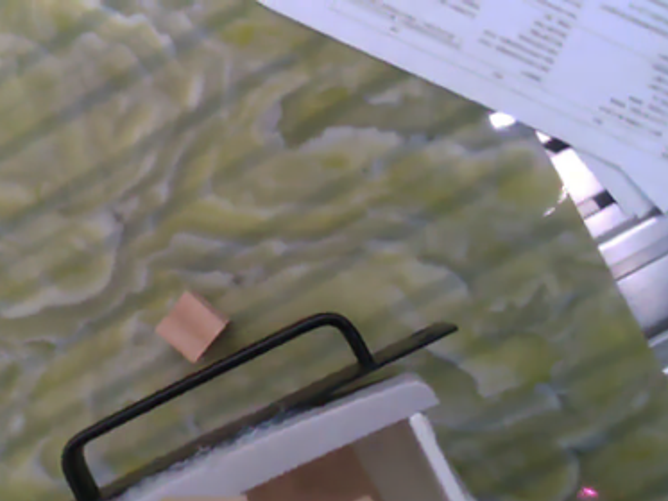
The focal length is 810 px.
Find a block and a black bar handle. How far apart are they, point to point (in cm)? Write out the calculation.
Block: at (194, 324), depth ≈ 45.7 cm
Black bar handle: at (77, 475), depth ≈ 33.8 cm
Offset across the image ≈ 7.6 cm
Depth offset = 45.7 − 33.8 = 11.9 cm
Distance = √(offset across the image² + depth offset²) = √(7.6² + 11.9²) = 14.1 cm
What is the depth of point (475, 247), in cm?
46.5
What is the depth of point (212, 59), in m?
0.475
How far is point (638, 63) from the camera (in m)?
0.450
